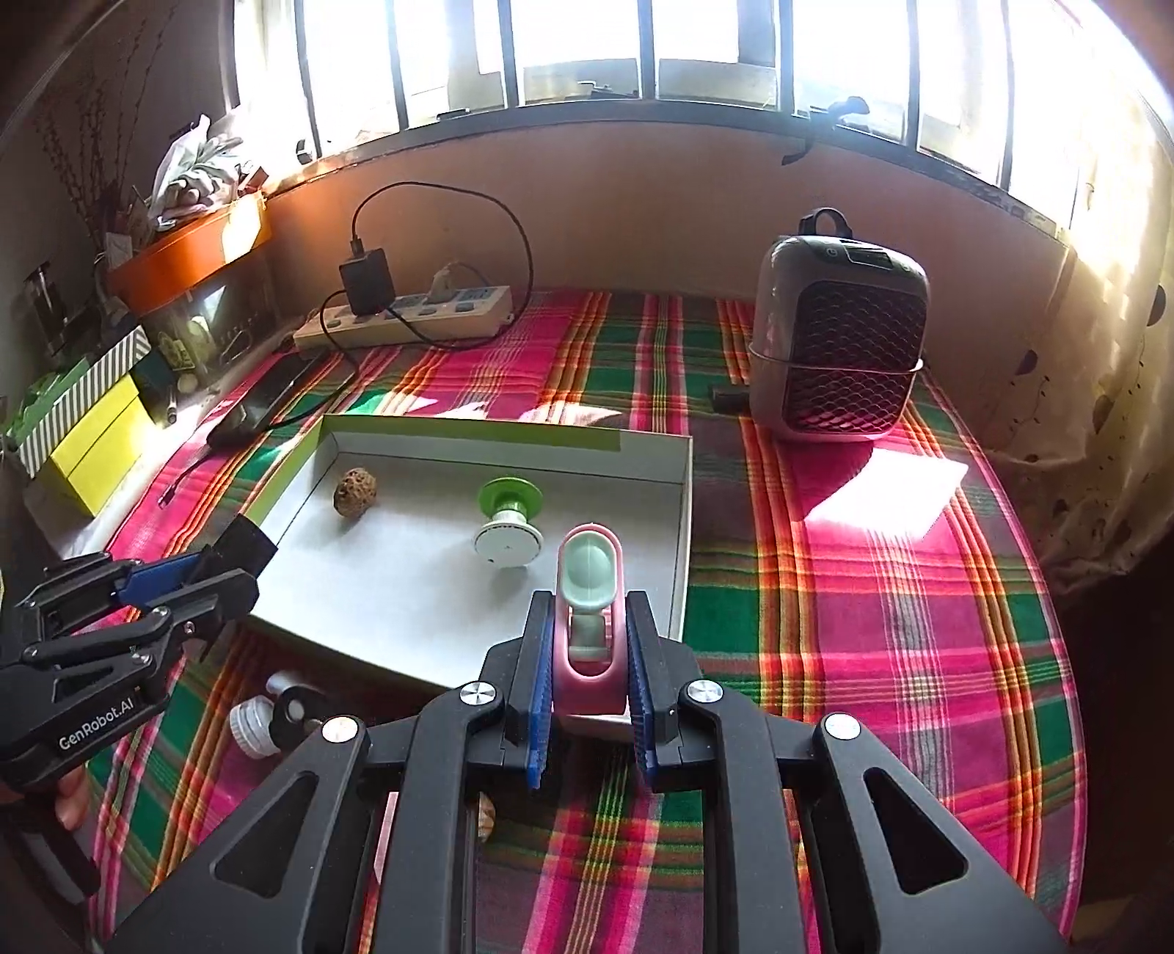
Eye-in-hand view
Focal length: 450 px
Out of the pink clip and the walnut at x=356, y=488, which one is the farther away? Return JSON.
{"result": "walnut"}

Please give distance of the walnut at x=356, y=488 from the pink clip at x=588, y=674. Answer in centimetres. Round it. Return JSON.
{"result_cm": 19}

